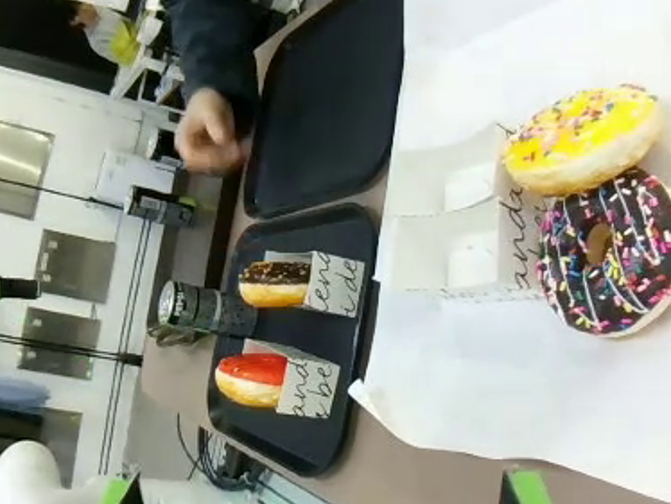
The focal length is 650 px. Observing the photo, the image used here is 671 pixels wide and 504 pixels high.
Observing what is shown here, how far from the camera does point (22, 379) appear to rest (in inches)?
155.09

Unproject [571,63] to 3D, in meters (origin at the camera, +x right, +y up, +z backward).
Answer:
(0.148, 0.119, -0.382)

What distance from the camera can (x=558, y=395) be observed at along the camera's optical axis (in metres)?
0.346

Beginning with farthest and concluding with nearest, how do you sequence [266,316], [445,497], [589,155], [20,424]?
[20,424] > [266,316] > [445,497] > [589,155]

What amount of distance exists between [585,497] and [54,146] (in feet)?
13.950

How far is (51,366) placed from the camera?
402.1 cm

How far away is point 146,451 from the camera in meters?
4.201

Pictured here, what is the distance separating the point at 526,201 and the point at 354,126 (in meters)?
0.287

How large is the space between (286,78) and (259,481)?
565 millimetres

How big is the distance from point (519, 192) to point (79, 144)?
417.6 centimetres

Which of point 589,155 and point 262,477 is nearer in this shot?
point 589,155

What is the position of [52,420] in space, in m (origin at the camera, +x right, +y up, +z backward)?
(-1.892, -1.113, -4.005)

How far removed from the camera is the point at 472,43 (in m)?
0.458

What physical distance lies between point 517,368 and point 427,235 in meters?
0.103

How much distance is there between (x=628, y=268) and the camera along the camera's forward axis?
0.286 meters

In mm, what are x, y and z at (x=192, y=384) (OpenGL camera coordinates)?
(-196, -181, -871)

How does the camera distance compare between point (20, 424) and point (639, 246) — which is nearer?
point (639, 246)

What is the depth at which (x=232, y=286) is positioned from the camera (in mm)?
767

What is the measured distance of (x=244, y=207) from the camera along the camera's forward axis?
800 mm

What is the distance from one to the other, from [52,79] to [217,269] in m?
3.794

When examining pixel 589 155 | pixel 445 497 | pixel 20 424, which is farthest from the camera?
pixel 20 424

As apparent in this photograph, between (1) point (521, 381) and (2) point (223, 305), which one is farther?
(2) point (223, 305)

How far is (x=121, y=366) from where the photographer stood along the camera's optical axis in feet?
13.786
